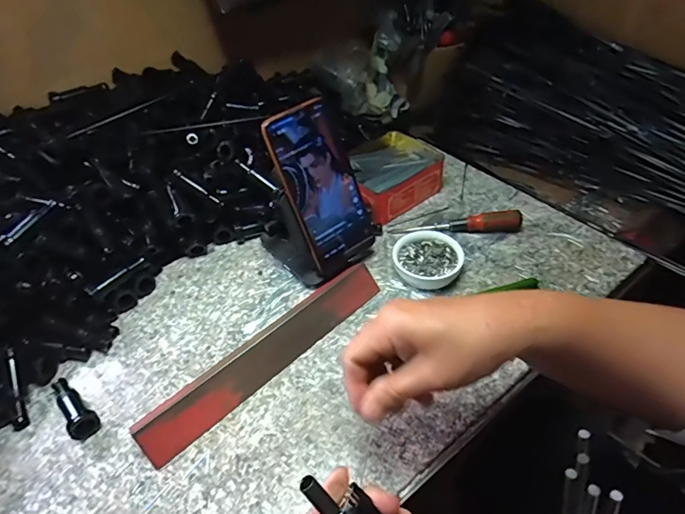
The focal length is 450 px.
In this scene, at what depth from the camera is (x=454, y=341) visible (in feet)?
0.912

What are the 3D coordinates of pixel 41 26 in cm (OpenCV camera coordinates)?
(-36.2, -27.7, 54.7)

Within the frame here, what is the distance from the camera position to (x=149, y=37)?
637 mm

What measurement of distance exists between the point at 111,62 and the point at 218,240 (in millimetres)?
299

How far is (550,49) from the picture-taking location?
2.205 feet

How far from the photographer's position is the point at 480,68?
28.18 inches

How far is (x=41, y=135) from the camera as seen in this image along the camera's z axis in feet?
1.754

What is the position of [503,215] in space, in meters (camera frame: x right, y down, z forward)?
(0.187, -0.049, 0.529)

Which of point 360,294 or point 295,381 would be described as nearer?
point 295,381

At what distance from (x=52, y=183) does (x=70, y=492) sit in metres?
0.340

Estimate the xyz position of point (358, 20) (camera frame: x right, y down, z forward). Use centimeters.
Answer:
(2.7, -40.6, 78.1)

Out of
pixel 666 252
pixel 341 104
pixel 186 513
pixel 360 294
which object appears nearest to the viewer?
pixel 186 513

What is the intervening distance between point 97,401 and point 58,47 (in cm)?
44.0

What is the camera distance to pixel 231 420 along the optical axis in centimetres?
39.1

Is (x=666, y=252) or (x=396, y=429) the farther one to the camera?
(x=666, y=252)

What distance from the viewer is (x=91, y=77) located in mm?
600

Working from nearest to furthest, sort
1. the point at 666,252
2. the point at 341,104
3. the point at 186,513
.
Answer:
the point at 186,513, the point at 666,252, the point at 341,104

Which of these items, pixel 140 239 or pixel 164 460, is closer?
pixel 164 460

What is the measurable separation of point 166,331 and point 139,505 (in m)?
0.166

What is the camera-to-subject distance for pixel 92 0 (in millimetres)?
576

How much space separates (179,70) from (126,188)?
250mm

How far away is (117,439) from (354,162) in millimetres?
399

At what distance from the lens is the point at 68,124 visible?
55.2 centimetres
